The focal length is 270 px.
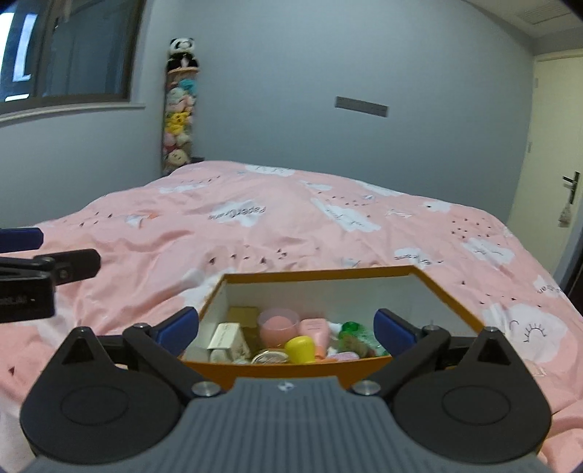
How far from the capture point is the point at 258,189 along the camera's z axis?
2.771 feet

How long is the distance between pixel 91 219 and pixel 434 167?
7.598 feet

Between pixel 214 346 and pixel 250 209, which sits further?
pixel 250 209

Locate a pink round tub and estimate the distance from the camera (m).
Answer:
[278, 326], 0.378 m

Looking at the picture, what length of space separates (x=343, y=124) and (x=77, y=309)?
2.13 metres

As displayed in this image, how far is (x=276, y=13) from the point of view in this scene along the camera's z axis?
165.3cm

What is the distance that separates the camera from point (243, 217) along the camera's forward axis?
76.1 cm

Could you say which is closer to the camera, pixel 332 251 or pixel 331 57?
pixel 332 251

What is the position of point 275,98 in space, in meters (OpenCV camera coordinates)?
(-0.099, -1.191, 1.986)

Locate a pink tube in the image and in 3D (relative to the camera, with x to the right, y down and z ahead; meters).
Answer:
(317, 328), at (0.043, 0.120, 0.380)

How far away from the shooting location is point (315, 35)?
1.72 metres

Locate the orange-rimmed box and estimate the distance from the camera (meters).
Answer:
[321, 275], 0.402 meters

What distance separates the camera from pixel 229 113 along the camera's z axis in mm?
2074

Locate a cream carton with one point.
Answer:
(228,337)

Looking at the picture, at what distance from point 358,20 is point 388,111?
84.6cm

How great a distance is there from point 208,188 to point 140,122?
1421 mm

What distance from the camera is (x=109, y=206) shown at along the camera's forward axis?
0.72 m

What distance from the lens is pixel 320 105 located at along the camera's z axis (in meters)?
1.97

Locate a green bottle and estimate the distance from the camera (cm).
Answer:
(359, 337), 34.6 cm

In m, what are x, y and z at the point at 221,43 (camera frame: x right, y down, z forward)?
(-0.561, -1.709, 1.807)

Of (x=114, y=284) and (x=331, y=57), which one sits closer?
(x=114, y=284)

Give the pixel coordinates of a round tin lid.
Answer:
(270, 358)

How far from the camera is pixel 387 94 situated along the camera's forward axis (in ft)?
6.03
